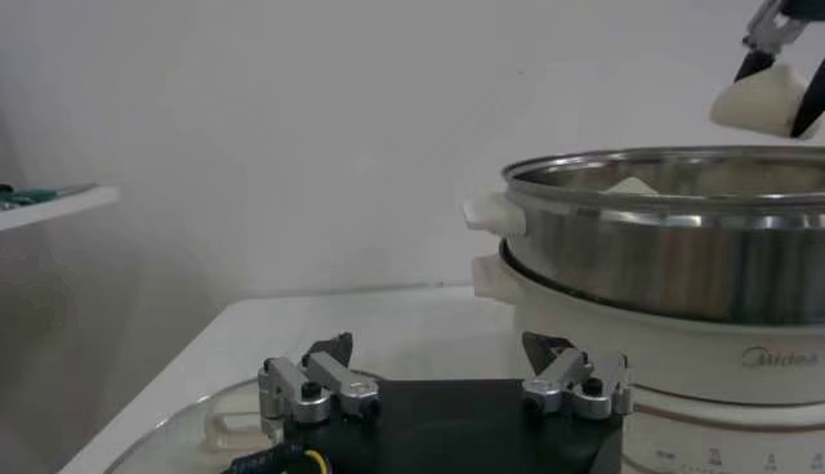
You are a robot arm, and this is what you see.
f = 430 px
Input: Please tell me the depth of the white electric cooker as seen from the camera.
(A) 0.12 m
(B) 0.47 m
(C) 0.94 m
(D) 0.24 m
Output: (D)
